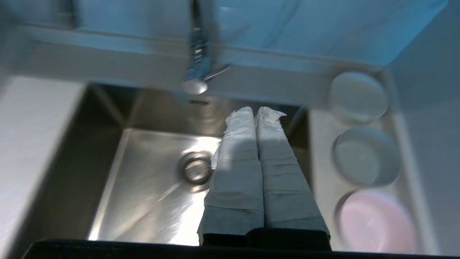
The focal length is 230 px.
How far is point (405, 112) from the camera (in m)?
0.49
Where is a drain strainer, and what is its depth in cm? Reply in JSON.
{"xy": [195, 170], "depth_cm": 69.4}
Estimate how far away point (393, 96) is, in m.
0.52
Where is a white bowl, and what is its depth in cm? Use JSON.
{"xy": [358, 103], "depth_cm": 52.7}
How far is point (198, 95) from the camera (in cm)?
54.3
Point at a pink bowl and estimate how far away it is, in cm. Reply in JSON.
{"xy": [377, 229], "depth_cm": 42.3}
